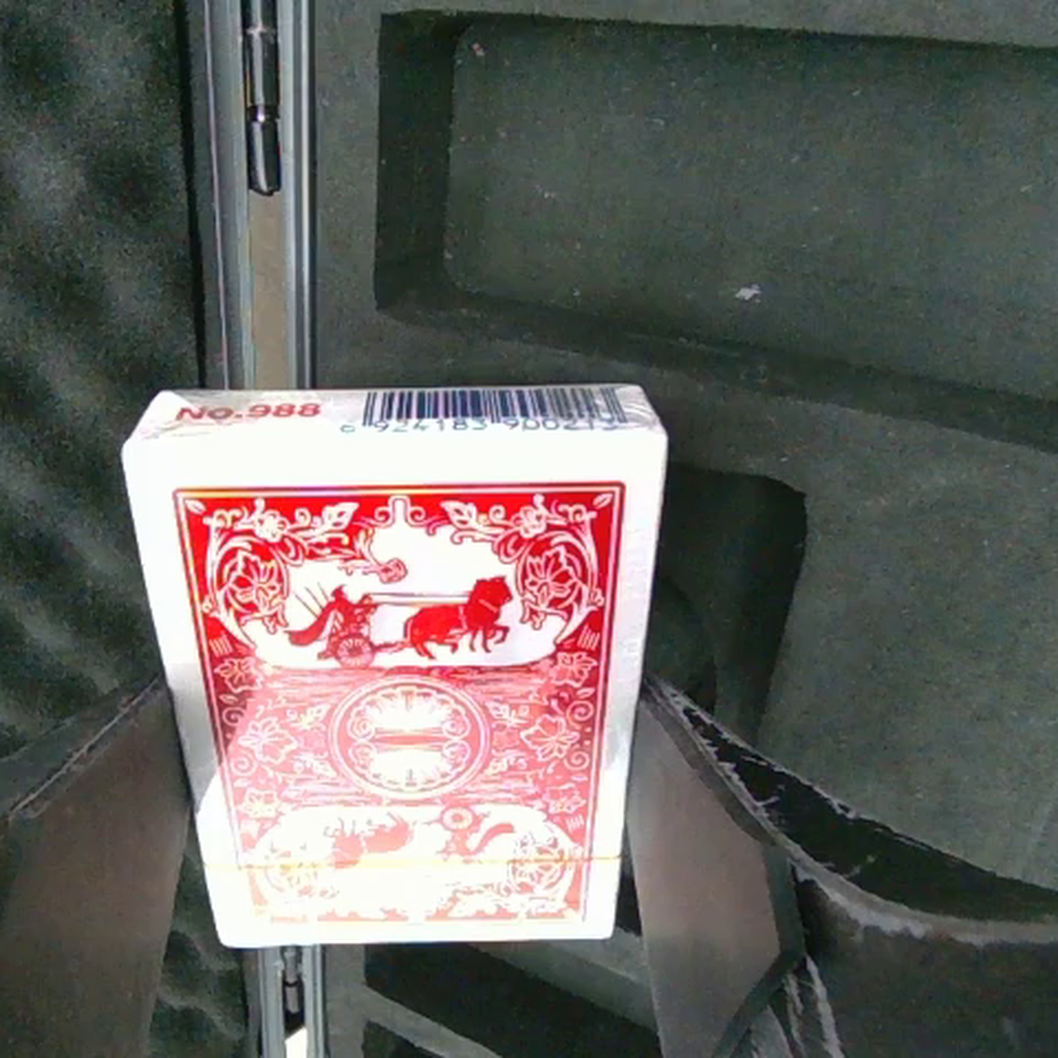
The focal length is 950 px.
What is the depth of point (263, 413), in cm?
11.7
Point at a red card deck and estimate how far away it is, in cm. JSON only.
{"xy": [400, 534], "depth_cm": 11.4}
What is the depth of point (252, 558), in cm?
11.5
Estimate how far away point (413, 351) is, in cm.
13.9
